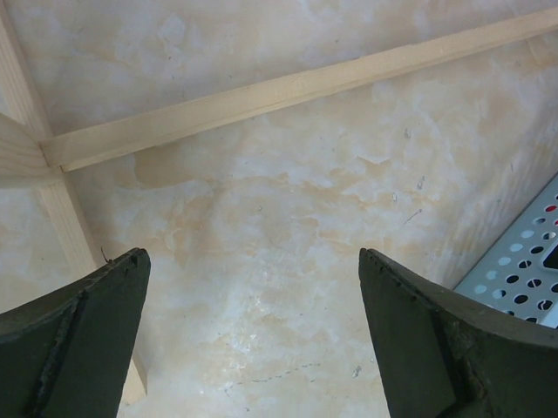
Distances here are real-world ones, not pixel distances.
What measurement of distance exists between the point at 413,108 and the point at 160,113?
0.181m

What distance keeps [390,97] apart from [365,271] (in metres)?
0.173

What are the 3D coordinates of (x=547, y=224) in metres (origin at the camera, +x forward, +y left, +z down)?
(0.287, -0.196, 0.011)

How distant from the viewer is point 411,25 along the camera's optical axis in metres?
0.277

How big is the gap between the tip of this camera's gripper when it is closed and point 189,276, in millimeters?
93

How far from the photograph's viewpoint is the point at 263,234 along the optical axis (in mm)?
243

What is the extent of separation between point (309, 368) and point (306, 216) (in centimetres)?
10.5

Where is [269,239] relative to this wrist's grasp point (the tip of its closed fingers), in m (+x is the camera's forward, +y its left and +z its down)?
(0.096, -0.004, 0.001)

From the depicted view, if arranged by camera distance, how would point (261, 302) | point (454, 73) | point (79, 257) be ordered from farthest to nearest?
point (454, 73), point (261, 302), point (79, 257)

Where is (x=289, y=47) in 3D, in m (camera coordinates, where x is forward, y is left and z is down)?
(0.244, -0.007, -0.105)

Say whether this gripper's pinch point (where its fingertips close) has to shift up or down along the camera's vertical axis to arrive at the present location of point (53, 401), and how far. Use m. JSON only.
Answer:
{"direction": "down", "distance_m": 0.022}

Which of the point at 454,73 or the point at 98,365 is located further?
the point at 454,73

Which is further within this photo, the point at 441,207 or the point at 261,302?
the point at 441,207

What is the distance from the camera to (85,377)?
3.58 inches

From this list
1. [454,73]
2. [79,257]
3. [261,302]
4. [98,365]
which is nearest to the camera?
[98,365]

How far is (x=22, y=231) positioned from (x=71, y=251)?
0.028 metres

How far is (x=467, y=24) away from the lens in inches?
11.56

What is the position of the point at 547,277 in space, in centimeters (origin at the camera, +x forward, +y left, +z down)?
(24.9, -16.9, 4.3)

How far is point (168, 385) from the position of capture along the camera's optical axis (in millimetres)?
226

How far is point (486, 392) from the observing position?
70mm

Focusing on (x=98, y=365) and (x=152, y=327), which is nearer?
(x=98, y=365)

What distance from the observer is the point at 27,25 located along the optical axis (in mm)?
191

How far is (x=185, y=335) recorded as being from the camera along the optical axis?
0.228 m

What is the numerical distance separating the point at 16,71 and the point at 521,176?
0.366 meters

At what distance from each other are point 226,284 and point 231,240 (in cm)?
2.8

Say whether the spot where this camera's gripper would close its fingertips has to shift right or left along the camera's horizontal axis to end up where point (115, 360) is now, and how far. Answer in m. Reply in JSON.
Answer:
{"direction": "left", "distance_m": 0.039}

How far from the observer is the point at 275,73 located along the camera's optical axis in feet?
0.792
